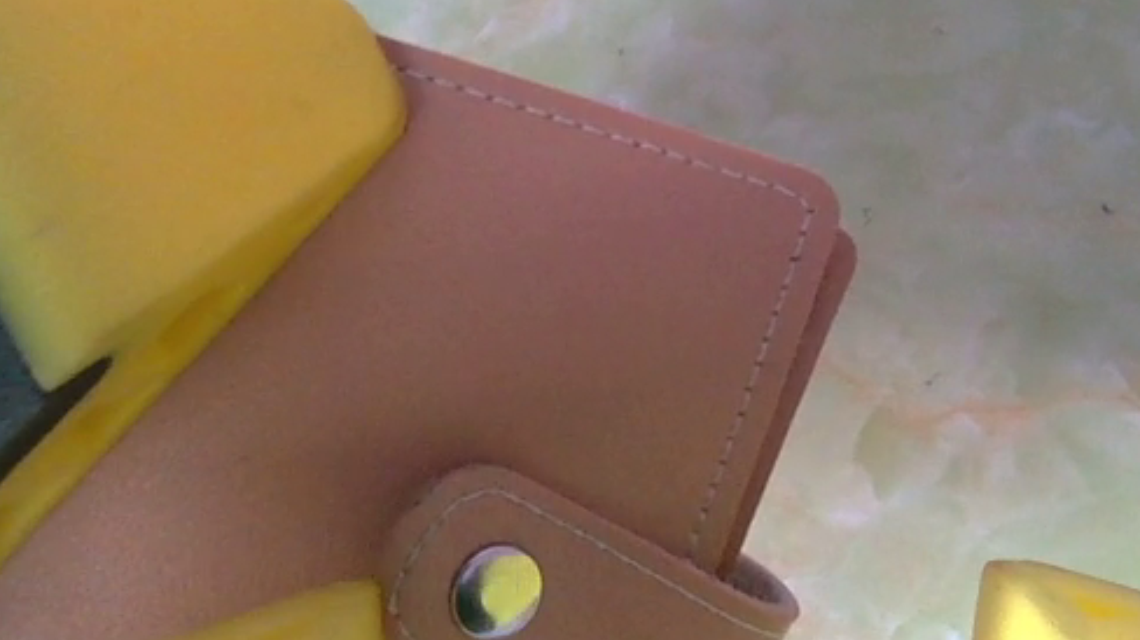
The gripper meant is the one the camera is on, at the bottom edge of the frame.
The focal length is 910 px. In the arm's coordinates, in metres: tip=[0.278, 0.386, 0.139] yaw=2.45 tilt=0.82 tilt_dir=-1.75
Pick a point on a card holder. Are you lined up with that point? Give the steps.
Card holder: pixel (573, 328)
Where the gripper would land if lowered straight down: (689, 614)
Error right in the picture ≈ -0.005 m
Error up in the picture ≈ 0.028 m
Picture right, in the arm's axes = (cos(yaw), sin(yaw)) = (cos(2.45), sin(2.45)) = (-0.770, 0.638)
Picture up, in the arm's axes = (-sin(yaw), cos(yaw)) = (-0.638, -0.770)
Move = error right × picture right + error up × picture up = -0.005 × (-0.770, 0.638) + 0.028 × (-0.638, -0.770) = (-0.014, -0.025) m
Goal = tip + move = (0.278, 0.386) + (-0.014, -0.025) = (0.264, 0.361) m
Distance to move = √((-0.014)² + (-0.025)²) = 0.029 m
Lined up (within 0.02 m)? 0.029 ≥ 0.02, so no
